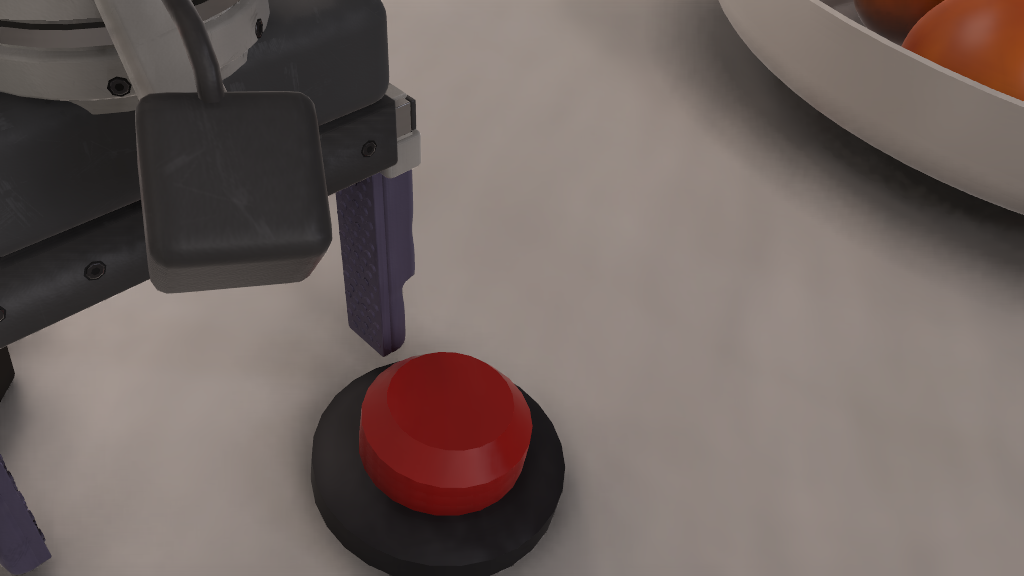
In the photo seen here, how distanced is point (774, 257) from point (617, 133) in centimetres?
10.7

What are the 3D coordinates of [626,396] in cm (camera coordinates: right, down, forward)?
(4.2, 4.0, 33.3)

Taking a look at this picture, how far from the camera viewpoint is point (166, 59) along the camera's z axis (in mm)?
140

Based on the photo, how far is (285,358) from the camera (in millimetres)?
319

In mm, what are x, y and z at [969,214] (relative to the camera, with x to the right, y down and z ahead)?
(233, -37, 466)

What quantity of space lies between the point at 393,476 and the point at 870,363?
210 millimetres

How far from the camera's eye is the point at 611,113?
18.85 inches

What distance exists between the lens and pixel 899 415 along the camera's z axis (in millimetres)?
350

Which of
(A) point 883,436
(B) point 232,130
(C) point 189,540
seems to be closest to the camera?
(B) point 232,130

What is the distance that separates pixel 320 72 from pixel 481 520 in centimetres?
13.7

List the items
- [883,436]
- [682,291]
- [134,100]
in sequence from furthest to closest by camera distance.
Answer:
[682,291]
[883,436]
[134,100]

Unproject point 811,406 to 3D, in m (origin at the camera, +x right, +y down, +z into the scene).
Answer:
(0.113, 0.045, 0.345)

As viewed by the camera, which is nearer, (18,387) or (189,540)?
(189,540)

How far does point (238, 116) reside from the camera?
0.123 metres

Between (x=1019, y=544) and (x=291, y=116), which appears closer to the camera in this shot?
(x=291, y=116)

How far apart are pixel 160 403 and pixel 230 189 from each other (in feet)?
0.649

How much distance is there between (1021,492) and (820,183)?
7.30 inches

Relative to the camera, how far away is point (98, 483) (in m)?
0.271

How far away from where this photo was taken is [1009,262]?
1.443ft

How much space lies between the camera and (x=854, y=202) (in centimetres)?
45.6

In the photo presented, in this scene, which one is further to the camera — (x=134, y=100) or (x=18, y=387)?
(x=18, y=387)

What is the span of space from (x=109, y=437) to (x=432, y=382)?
10.3 centimetres

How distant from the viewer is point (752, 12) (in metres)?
0.457
